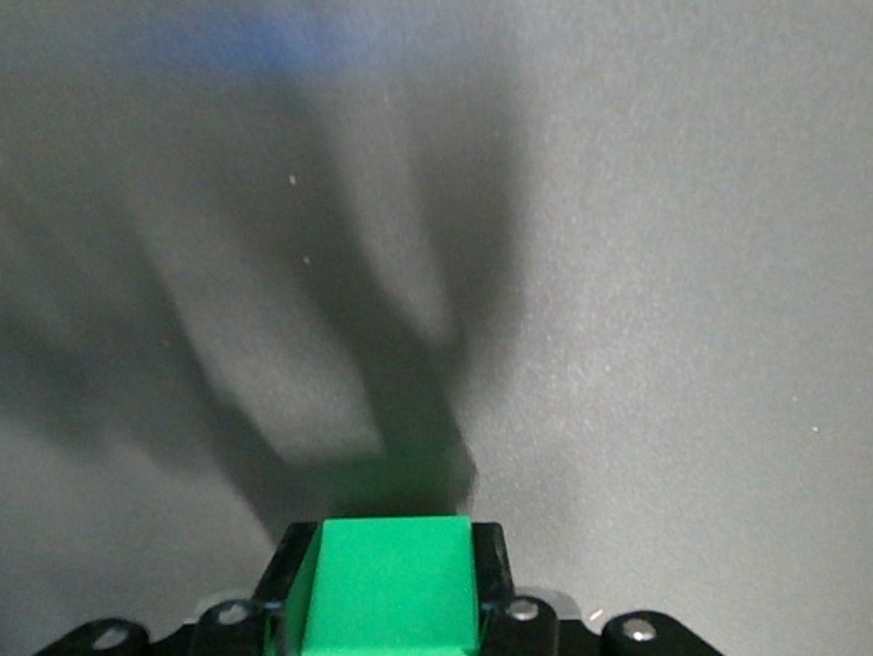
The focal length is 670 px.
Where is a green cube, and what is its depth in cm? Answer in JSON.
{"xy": [392, 624], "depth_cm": 12.7}
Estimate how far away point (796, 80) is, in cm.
12.0
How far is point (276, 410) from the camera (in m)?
0.146
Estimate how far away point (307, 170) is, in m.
0.120
